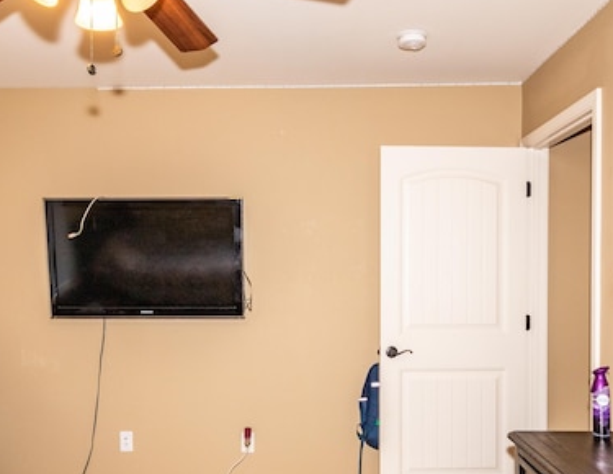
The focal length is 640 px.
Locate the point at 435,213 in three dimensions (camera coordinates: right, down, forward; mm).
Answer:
(716, -130, 3742)

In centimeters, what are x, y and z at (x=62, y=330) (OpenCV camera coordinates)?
(-150, 58, 379)

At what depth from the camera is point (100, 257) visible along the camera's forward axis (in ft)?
11.9

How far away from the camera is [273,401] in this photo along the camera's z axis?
388cm

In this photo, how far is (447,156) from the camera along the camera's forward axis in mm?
3753

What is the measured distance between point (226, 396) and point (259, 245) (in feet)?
3.08

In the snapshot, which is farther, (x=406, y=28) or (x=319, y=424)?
(x=319, y=424)

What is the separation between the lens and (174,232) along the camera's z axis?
12.0 ft

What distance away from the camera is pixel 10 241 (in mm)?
3808

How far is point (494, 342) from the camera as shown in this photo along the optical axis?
3.75 meters

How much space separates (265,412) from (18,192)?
80.6 inches

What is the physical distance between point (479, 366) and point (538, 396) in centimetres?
37

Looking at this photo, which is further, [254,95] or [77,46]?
[254,95]

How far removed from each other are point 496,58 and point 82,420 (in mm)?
3154

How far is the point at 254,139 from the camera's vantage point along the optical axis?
393 cm

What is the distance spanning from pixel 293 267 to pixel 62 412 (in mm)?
1680

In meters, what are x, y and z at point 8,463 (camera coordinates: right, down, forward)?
(-1.84, 1.41, 3.75)

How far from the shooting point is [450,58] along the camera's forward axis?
11.7 feet

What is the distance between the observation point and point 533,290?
12.5 ft

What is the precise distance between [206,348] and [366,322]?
99 cm

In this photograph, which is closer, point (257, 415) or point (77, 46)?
point (77, 46)
